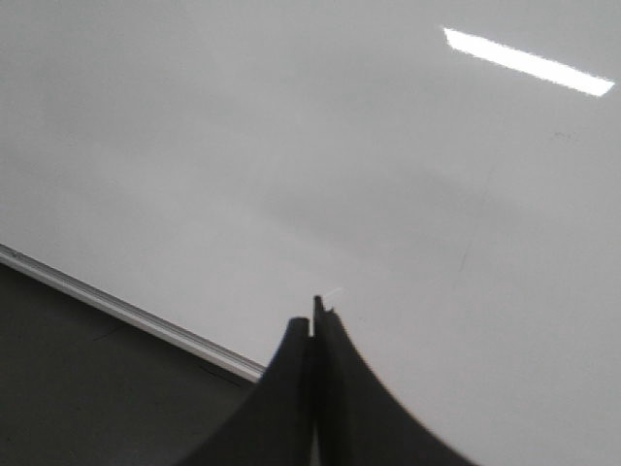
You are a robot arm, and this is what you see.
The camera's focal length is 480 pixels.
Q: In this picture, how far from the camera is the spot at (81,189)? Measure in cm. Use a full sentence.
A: In this image, the depth of the spot at (81,189) is roughly 38.8 cm.
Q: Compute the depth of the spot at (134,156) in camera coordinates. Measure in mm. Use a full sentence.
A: From the lens, the spot at (134,156) is about 364 mm away.
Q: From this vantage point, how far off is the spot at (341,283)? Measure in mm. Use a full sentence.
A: From the lens, the spot at (341,283) is about 341 mm away.
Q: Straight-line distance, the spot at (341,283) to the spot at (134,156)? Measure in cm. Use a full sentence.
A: The distance separating the spot at (341,283) and the spot at (134,156) is roughly 18.3 cm.
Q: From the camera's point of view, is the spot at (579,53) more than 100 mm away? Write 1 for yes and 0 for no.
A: 1
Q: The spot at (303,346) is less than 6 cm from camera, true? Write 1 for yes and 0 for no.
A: 0
